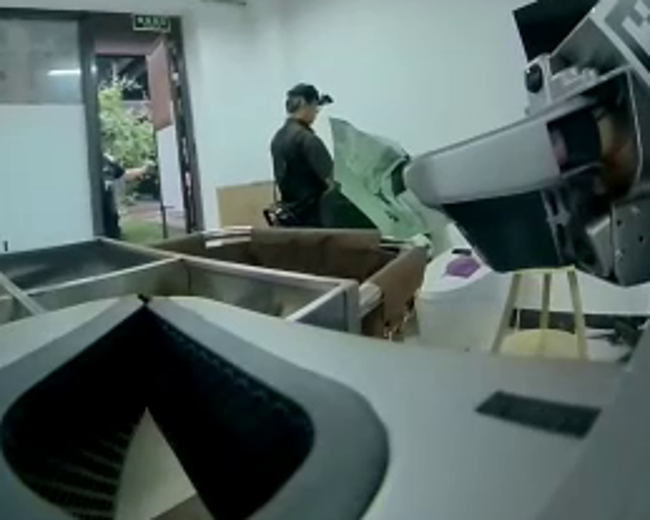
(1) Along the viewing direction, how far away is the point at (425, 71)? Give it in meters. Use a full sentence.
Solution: The image puts the point at (425, 71) at a depth of 2.69 metres.
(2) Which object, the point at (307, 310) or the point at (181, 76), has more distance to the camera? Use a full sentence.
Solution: Of the point at (307, 310) and the point at (181, 76), the one with the larger depth is the point at (181, 76).
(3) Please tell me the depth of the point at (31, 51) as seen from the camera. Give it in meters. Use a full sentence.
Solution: From where the picture was taken, the point at (31, 51) is about 2.05 metres away.
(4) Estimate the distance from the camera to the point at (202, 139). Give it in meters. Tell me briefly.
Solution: The point at (202, 139) sits 3.17 metres from the camera.
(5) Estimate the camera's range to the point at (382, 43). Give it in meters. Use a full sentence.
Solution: The point at (382, 43) has a depth from the camera of 2.79 metres.
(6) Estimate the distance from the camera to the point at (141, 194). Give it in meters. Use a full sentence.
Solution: The point at (141, 194) lies at roughly 2.96 metres from the camera.
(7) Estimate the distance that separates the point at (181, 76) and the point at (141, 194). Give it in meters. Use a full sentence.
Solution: The point at (181, 76) and the point at (141, 194) are 1.19 metres apart.
